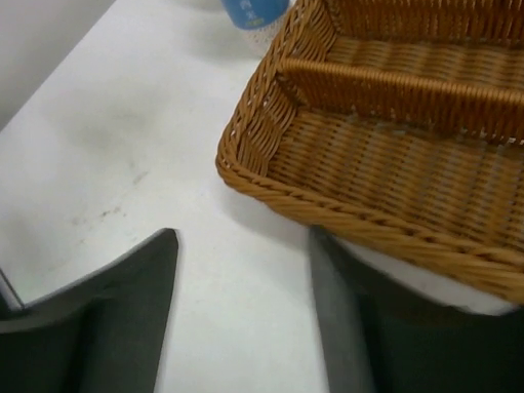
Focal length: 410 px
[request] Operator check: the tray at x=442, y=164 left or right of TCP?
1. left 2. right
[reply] 2. right
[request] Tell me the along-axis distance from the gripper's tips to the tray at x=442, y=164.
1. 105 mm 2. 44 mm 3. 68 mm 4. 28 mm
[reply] 1. 105 mm
